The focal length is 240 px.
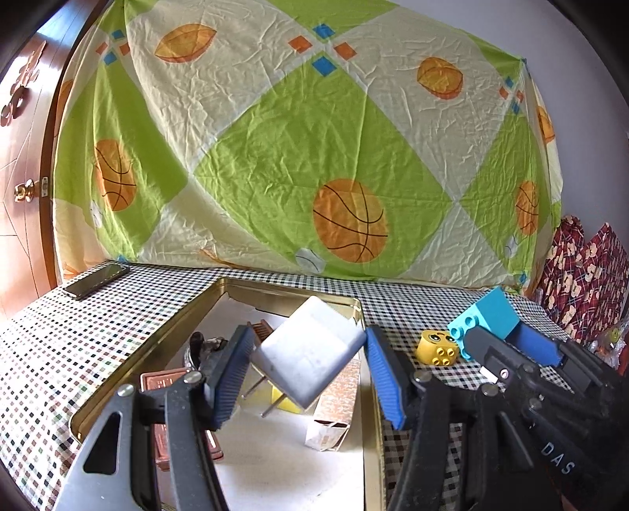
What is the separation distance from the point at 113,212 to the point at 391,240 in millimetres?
594

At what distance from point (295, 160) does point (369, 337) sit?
14.62 inches

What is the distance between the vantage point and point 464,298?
468 mm

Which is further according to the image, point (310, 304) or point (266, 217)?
point (266, 217)

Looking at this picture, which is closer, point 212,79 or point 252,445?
point 252,445

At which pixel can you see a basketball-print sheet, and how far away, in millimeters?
(346, 177), 417 millimeters

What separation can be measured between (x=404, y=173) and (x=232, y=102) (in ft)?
1.17

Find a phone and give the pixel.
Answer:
(96, 281)

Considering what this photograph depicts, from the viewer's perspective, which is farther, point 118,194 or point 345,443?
point 118,194

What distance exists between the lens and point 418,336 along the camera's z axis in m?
0.33

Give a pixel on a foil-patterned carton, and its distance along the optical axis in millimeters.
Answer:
(334, 409), 143 millimeters

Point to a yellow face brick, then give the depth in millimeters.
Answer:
(436, 348), 255 millimeters

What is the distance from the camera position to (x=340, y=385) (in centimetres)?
16.7

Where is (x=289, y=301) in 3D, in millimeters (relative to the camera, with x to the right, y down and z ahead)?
(-24, 45, 329)

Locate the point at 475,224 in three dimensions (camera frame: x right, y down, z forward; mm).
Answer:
(402, -105, 465)

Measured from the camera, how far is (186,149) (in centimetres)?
37.8

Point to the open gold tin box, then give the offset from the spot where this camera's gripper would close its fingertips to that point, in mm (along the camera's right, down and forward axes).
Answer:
(130, 362), offset (-146, 42, 17)

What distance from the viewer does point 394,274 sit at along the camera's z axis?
49.7 cm

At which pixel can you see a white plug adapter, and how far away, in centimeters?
(309, 352), 10.4 centimeters

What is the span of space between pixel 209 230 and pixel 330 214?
24.1 cm

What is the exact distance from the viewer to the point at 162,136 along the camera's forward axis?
36.3 cm

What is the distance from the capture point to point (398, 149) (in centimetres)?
40.4

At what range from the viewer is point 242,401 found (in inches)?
7.27
